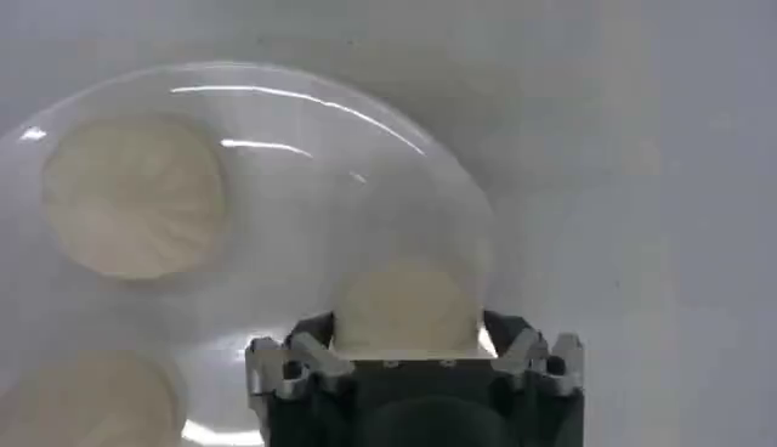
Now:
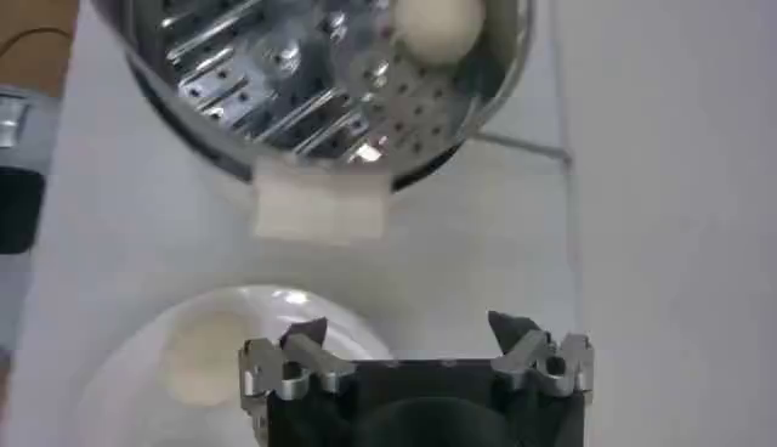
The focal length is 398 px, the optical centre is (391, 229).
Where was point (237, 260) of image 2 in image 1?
[224, 27]
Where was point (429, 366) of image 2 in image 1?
on the gripper
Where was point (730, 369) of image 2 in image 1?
out of view
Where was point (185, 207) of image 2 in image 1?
out of view
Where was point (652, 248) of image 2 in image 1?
out of view
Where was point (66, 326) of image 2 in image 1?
out of view
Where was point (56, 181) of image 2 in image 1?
out of view
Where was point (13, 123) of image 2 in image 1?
out of view
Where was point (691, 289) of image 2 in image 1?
out of view
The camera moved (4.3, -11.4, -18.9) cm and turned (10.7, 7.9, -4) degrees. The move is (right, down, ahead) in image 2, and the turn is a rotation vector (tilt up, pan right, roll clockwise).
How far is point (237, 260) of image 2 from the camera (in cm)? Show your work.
Match in image 1: (224, 27)
Lens distortion: small
Without the rotation = (224, 27) rotated by (-10.7, -7.9, 4) degrees = (184, 91)
Parallax in y = 91 - 260 = -169 px
Pixels from centre = 91 - 229 = -138 px
Depth = (focal length * move down - pixels from centre * move ahead) / parallax = (398 * (-11.4) - (-138) * (-18.9)) / (-169) = (-4537.2 - 2608.2) / (-169) = -7145.4 / (-169) = 42.3 cm
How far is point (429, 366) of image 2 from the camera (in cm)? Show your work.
Match in image 1: it moves with the camera, so can't triangulate
Depth ≈ 13.0 cm
